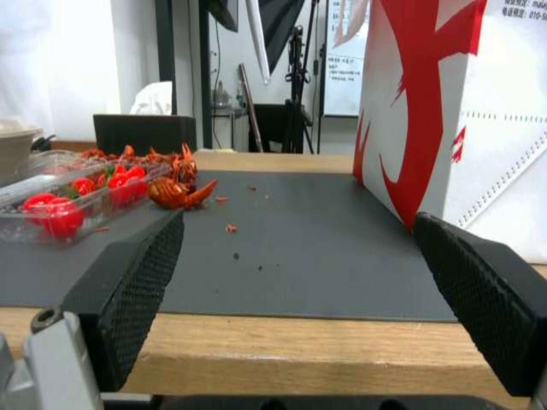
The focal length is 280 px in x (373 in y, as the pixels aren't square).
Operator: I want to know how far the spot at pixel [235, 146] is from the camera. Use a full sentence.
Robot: From the viewpoint of this photo, the spot at pixel [235, 146] is 206.5 cm away.
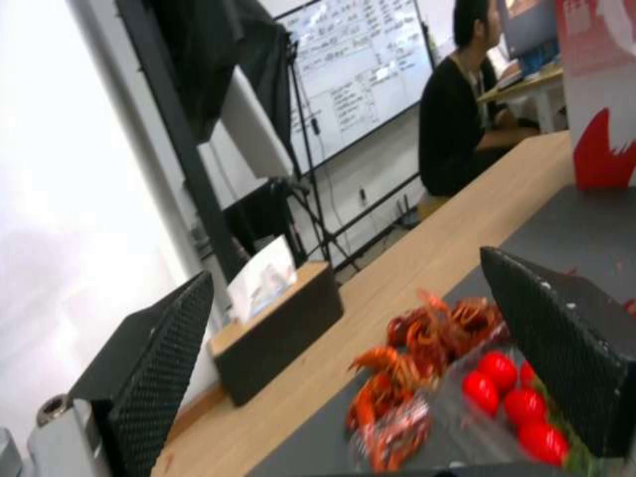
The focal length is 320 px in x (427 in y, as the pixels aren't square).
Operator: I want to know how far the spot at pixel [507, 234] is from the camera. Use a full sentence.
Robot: From the viewpoint of this photo, the spot at pixel [507, 234] is 52.1 cm away.
